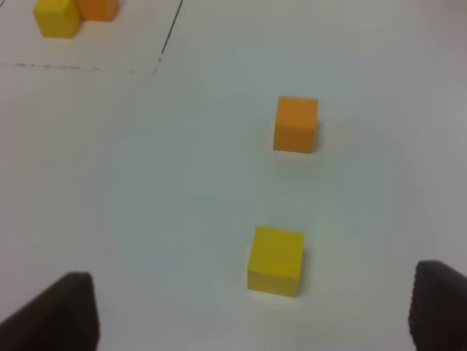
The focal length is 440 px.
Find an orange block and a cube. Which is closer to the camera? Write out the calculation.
Orange block: at (297, 112), depth ≈ 44.7 cm
Cube: at (276, 256), depth ≈ 34.9 cm
Comparison: 34.9 < 44.7
Closer to the camera: cube
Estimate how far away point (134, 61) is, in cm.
56.7
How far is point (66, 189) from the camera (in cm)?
44.2
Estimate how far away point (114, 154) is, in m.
0.471
